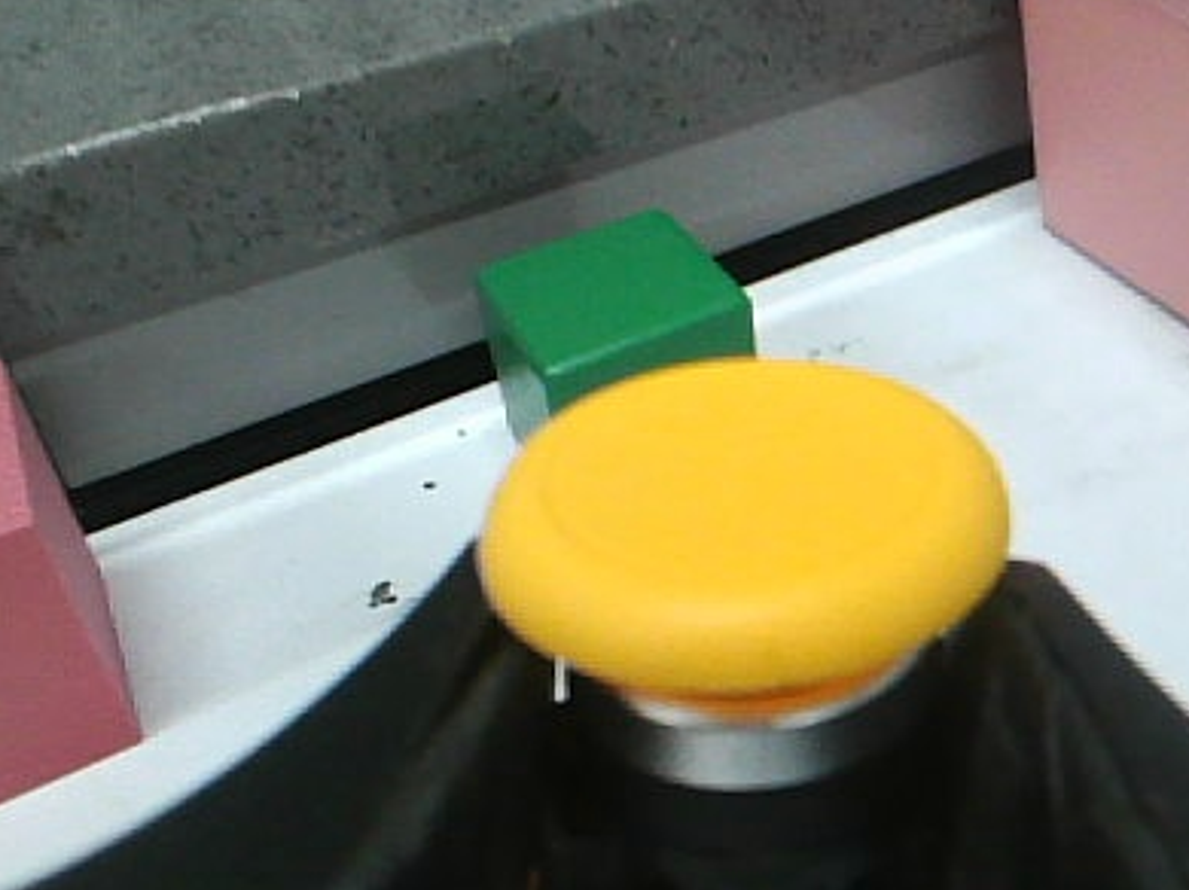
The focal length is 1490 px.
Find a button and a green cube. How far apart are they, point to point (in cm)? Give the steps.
Button: at (727, 528), depth ≈ 10.0 cm
Green cube: at (620, 300), depth ≈ 32.6 cm
Gap in the image plane ≈ 3.5 cm
Depth gap = 32.6 - 10.0 = 22.6 cm
Total distance = √(gap in the image plane² + depth gap²) = √(3.5² + 22.6²) = 22.9 cm
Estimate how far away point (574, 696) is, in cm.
10.3
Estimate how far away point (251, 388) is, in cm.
35.6
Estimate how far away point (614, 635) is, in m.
0.09
